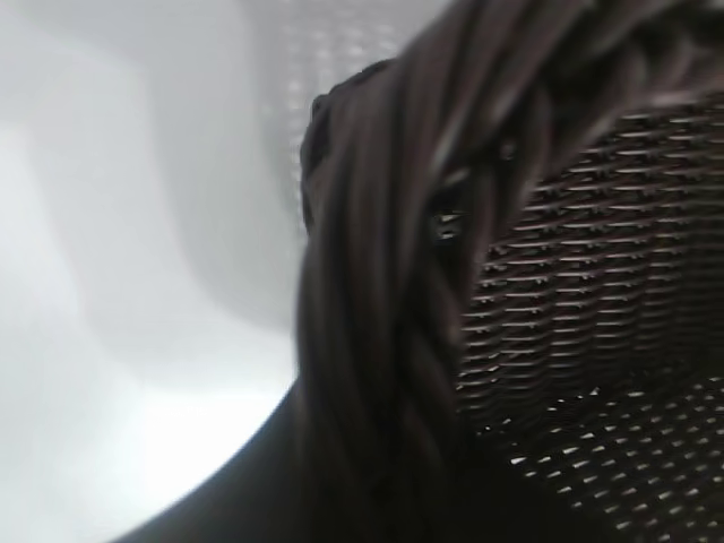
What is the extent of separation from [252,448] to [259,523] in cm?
2.1

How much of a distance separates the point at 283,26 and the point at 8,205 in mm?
97

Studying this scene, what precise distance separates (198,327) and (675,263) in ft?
0.60

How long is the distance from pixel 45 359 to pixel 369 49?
145mm

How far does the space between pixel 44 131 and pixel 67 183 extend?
1.6cm

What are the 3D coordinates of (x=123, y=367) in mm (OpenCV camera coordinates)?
(-83, 37, 200)

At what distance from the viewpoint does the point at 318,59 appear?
0.617 feet

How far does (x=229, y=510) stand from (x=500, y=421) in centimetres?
18.3

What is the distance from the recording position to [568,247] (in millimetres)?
213

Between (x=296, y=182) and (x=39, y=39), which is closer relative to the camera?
(x=39, y=39)

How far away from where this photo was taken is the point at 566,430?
0.760 feet

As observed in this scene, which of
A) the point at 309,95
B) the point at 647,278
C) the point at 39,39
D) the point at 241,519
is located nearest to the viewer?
the point at 241,519

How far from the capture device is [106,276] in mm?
189

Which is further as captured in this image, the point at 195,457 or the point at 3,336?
the point at 195,457

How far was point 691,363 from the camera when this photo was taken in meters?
0.25

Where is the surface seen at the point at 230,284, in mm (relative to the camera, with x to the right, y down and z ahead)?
(-48, 10, 203)

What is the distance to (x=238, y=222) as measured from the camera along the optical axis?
0.646 ft

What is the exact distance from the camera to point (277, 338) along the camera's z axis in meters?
0.22

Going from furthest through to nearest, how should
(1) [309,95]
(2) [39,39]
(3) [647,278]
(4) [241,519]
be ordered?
(3) [647,278]
(1) [309,95]
(2) [39,39]
(4) [241,519]

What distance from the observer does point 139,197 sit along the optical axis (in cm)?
18.4

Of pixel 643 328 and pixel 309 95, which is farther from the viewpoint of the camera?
pixel 643 328

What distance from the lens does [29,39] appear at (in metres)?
0.16

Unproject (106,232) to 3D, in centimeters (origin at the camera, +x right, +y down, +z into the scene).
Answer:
(-8.2, -0.8, 18.4)
